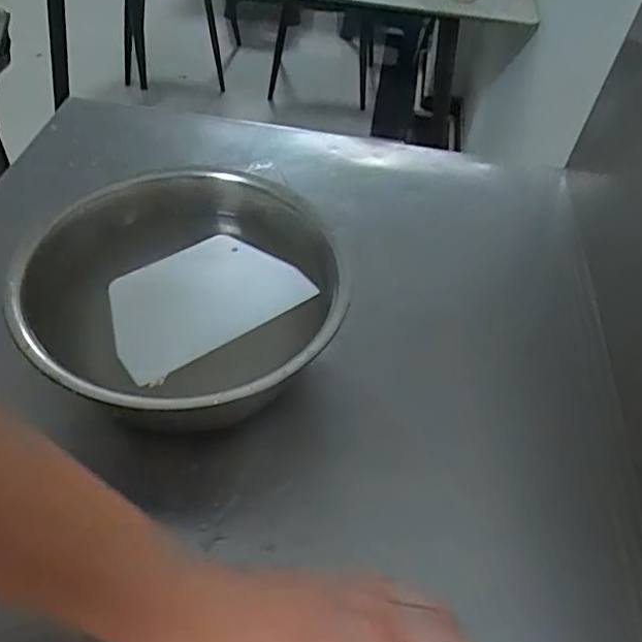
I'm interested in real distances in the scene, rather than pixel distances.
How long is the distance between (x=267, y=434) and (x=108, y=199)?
286mm

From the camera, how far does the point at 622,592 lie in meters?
0.51

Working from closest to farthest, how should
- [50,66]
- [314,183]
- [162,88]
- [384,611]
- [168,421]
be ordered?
1. [384,611]
2. [168,421]
3. [314,183]
4. [50,66]
5. [162,88]

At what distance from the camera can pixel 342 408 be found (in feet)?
1.95

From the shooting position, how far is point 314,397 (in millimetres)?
582

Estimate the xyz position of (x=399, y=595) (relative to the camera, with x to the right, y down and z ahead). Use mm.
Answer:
(45, 157, 343)

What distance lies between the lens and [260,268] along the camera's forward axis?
2.026 feet

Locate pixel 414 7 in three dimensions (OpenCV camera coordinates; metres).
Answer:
(0.248, -0.834, 1.567)

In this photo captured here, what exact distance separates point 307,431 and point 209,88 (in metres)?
2.45

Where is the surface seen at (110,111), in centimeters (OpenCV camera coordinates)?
(-30.6, -30.5, 86.0)

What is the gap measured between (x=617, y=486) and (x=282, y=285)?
0.39m

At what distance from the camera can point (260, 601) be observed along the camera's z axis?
29.8 cm

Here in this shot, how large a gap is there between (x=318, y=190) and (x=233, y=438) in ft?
1.22

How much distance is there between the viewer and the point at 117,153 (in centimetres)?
81.5

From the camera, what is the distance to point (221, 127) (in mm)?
876

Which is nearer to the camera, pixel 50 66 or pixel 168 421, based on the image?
pixel 168 421

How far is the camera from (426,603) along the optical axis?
35.2 cm

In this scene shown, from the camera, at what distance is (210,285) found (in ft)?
2.04

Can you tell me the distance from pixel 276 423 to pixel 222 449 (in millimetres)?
55

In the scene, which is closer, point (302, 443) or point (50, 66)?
point (302, 443)

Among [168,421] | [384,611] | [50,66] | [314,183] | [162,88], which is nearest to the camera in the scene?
[384,611]

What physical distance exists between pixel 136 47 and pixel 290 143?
1.69 meters
